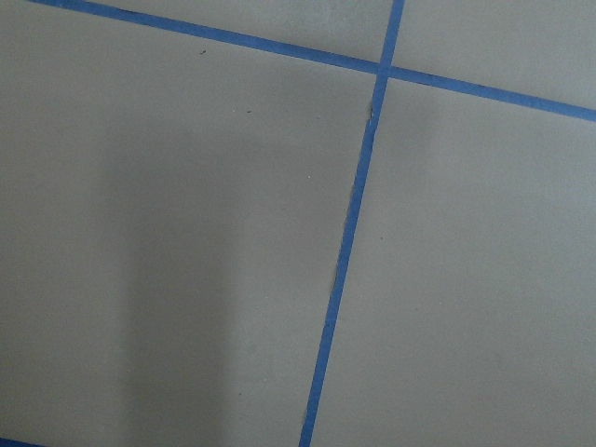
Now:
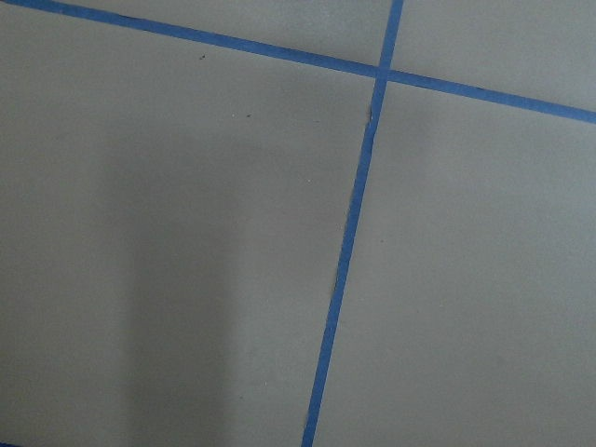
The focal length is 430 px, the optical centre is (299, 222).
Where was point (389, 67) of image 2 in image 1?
[390, 64]
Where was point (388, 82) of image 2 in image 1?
[389, 79]
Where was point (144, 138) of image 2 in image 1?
[144, 133]
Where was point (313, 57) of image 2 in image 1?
[314, 53]
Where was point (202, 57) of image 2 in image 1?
[203, 52]
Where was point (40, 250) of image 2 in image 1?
[39, 244]
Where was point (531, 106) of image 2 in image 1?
[532, 104]
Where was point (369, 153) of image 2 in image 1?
[369, 149]
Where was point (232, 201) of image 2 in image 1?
[232, 197]
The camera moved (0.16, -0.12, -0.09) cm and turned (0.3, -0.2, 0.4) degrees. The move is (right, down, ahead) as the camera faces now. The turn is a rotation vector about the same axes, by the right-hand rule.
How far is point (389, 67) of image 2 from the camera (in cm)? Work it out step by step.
In image 1: (390, 64)
Lens distortion: small
With the camera's turn undone = (390, 64) rotated by (-0.3, 0.2, -0.4) degrees = (390, 66)
Shift in x = 390 - 389 = 1 px, too small to triangulate
Depth by eye ≈ 38.2 cm
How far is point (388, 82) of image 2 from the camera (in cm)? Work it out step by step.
In image 1: (389, 79)
Lens distortion: small
With the camera's turn undone = (389, 79) rotated by (-0.3, 0.2, -0.4) degrees = (389, 81)
Shift in x = 389 - 388 = 1 px, too small to triangulate
Depth by eye ≈ 38.3 cm
